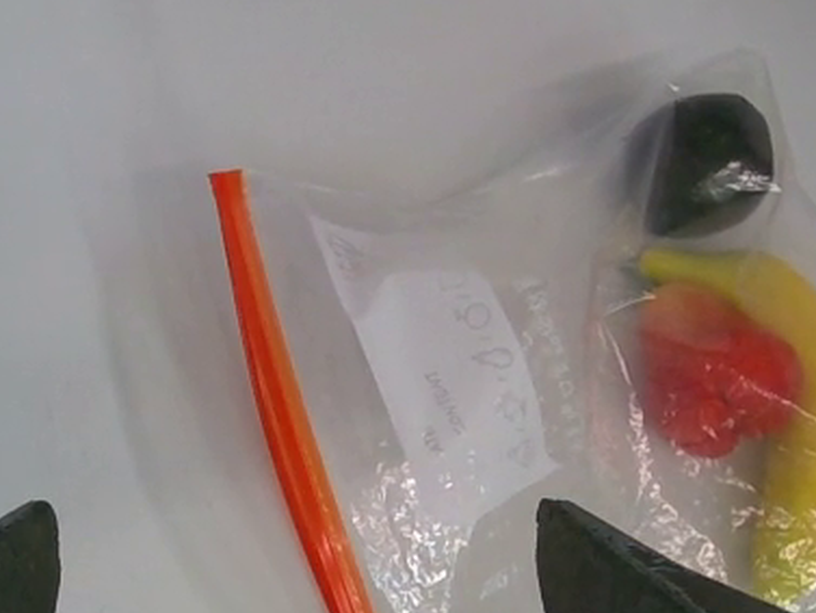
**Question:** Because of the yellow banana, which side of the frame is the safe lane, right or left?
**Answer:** left

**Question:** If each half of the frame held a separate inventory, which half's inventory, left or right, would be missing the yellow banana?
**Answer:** left

